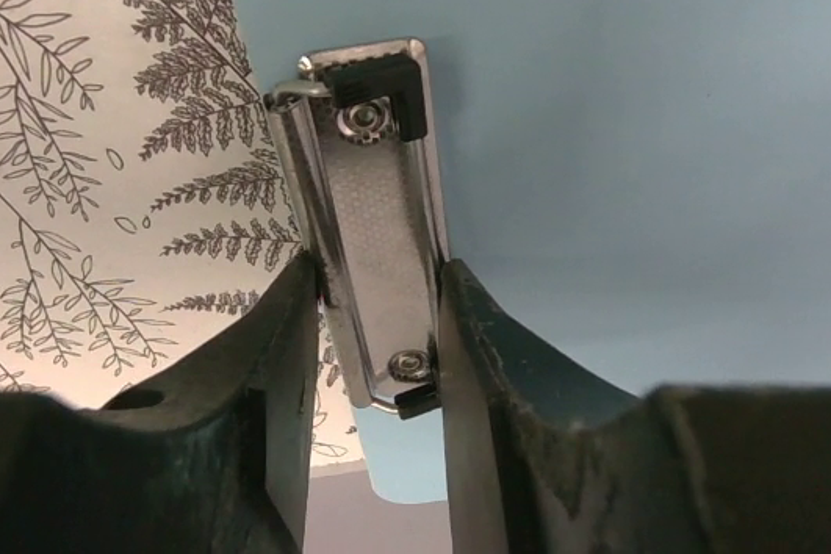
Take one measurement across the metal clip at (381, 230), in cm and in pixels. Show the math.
True size ~ 2.8 cm
Opposite edges: (304, 239), (445, 223)
Apparent size = sqrt((445 - 304)**2 + (239 - 223)**2) = 142 px
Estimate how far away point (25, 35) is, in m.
0.11
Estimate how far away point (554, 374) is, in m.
0.08
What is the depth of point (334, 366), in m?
0.17
